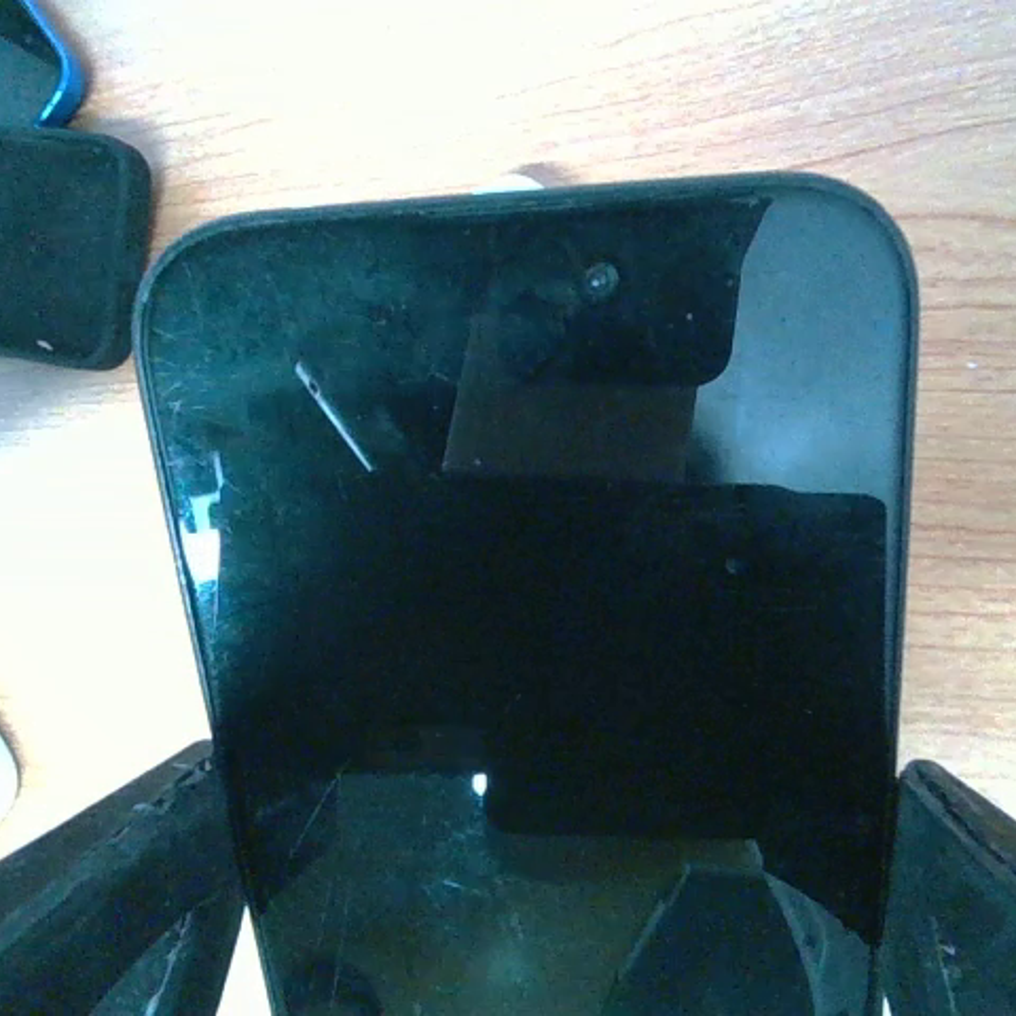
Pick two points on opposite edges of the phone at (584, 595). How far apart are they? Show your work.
Real span ≈ 7.1 cm
Edge pixels: (187, 595), (902, 595)
Span in the image = 902 - 187 = 715 px
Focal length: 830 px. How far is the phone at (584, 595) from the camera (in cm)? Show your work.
Distance from the camera = focal length × real span / span in the image = 830 × 7.1 / 715 = 8.2 cm
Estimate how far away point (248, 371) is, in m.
0.08
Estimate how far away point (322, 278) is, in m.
0.08
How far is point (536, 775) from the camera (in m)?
0.09
